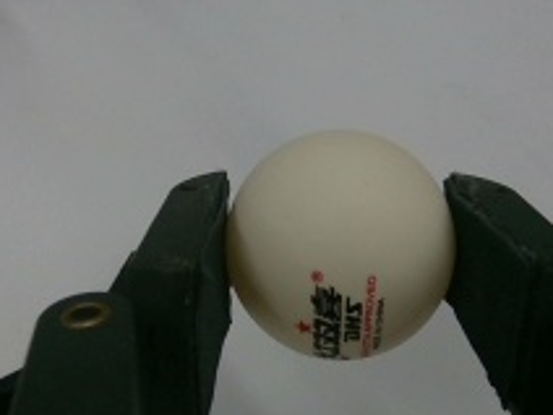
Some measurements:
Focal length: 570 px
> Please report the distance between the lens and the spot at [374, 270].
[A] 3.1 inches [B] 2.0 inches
[A]
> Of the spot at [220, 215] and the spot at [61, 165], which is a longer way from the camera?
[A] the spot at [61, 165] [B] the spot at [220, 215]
[A]
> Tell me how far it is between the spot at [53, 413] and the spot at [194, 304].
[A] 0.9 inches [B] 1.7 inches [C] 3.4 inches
[A]
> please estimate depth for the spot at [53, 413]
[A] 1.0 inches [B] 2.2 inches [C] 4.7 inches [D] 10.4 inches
[B]
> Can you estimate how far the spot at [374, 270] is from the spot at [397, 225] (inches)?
0.3 inches
